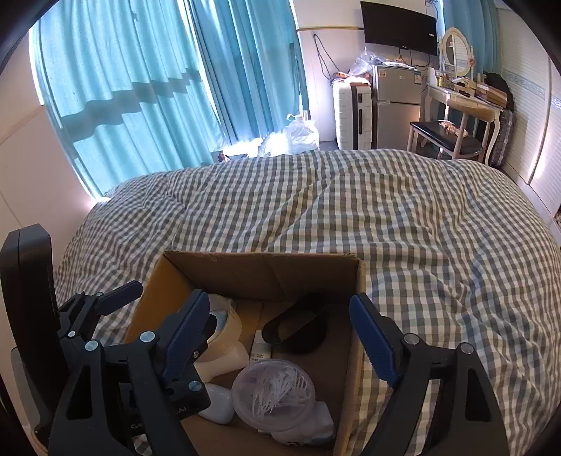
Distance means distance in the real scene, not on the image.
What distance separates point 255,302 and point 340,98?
1.600m

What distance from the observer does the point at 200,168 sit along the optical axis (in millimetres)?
555

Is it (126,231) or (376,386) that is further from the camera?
(126,231)

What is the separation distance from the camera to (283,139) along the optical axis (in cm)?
161.0

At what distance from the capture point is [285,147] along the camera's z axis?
1.535 m

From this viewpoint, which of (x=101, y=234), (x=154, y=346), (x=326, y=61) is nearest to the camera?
(x=154, y=346)

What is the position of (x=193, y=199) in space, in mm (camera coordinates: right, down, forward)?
(-193, -82, 448)

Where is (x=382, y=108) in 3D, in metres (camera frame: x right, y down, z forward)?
(0.785, -0.986, 1.327)

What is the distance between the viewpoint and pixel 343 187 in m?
0.367

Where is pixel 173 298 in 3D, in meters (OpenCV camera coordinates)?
(-0.132, 0.077, 0.236)

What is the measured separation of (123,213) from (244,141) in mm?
1987

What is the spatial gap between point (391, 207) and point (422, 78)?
1.867m

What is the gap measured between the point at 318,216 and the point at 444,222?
228 mm

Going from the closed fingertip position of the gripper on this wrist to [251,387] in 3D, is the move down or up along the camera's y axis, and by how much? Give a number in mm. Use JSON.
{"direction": "down", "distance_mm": 84}

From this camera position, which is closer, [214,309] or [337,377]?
[337,377]

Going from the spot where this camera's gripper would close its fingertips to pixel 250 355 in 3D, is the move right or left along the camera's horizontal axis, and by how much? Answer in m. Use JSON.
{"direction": "left", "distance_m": 0.036}

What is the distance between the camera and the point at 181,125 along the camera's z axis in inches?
52.22

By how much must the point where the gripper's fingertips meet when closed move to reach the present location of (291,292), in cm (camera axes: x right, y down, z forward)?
(1.1, 2.6, 10.9)

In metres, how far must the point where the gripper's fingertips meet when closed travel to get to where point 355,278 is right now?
0.086

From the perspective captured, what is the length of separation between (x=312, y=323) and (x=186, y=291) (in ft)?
0.547

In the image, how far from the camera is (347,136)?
5.131ft

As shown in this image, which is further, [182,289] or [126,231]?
[126,231]

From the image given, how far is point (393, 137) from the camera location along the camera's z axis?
4.884ft

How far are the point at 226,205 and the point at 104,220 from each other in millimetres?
317

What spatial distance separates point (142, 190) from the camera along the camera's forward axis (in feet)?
1.720

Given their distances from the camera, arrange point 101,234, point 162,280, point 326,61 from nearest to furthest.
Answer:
1. point 162,280
2. point 101,234
3. point 326,61

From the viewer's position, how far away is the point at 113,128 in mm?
769
